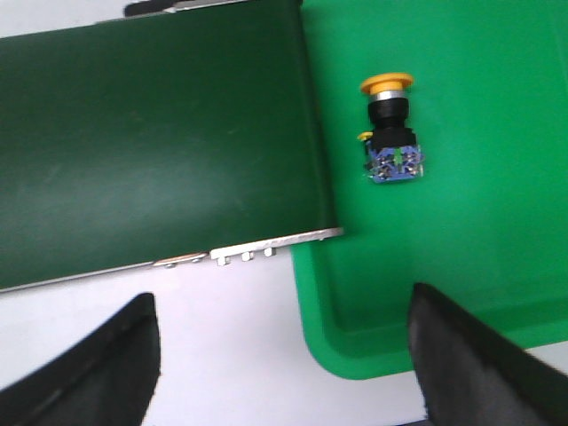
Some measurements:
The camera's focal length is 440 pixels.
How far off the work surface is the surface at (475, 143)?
Roughly 0.0cm.
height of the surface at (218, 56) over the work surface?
Roughly 6.6cm.
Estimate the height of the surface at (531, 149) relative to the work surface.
Roughly 0.0cm.
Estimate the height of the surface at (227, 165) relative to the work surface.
Roughly 6.7cm.
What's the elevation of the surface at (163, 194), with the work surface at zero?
Roughly 6.7cm.
